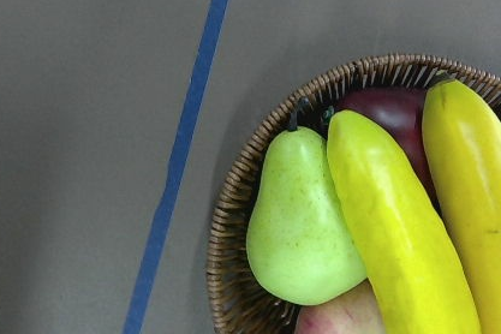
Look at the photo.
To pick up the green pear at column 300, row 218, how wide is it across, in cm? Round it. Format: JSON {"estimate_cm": 5}
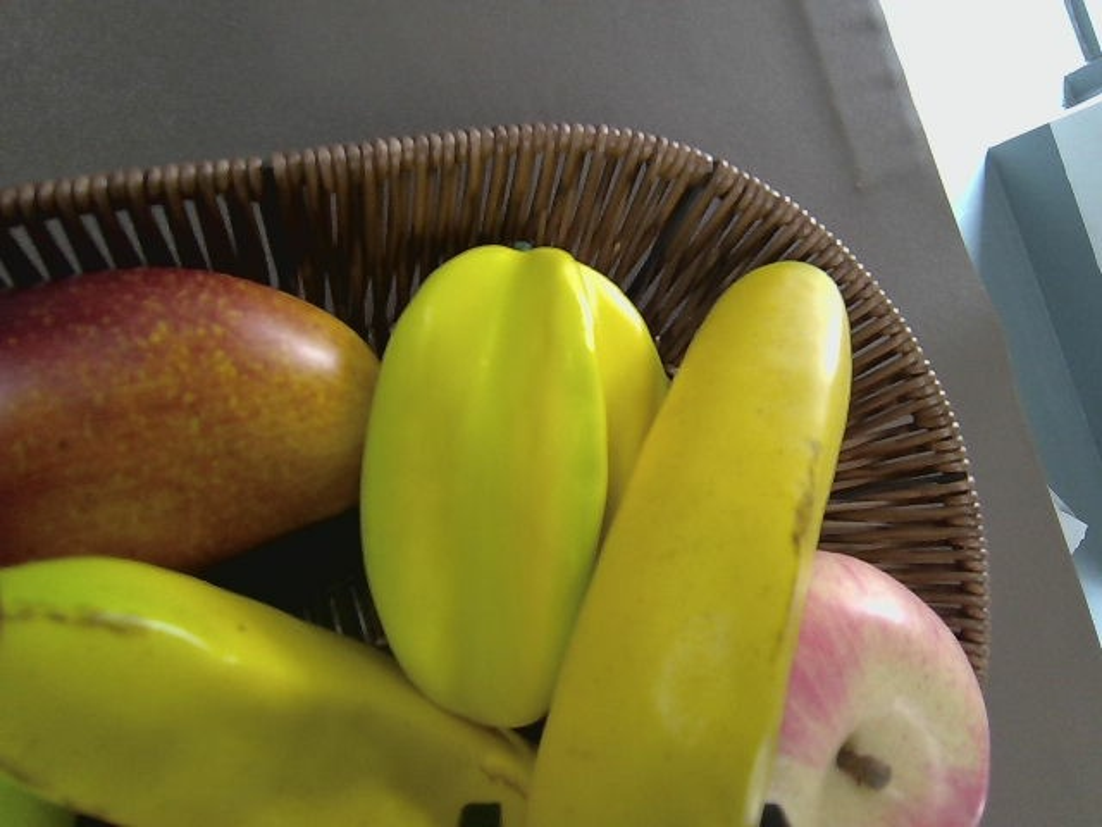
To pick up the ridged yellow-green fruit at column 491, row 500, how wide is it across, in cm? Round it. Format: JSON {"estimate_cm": 5}
